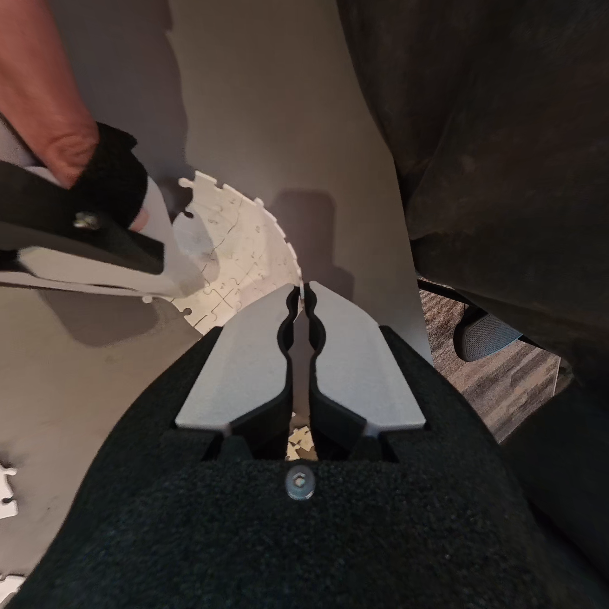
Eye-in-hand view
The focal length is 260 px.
Q1. the depth at the surface at (325, 320)?
A: 3.8 in
B: 8.4 in
A1. A

Q2. Which of the surface at (416, 132) or the surface at (572, 456) is the shorter distance from the camera?
A: the surface at (416, 132)
B: the surface at (572, 456)
A2. B

Q3. Find the distance between the surface at (522, 254) and the camera.
A: 3.3 in
B: 6.7 in
A3. B

Q4. Now determine: the surface at (48, 148) or the surface at (214, 305), which is farther from the camera?
A: the surface at (214, 305)
B: the surface at (48, 148)
A4. A

Q5. Need depth of the surface at (145, 164) from the camera.
A: 6.1 in
B: 12.3 in
A5. A

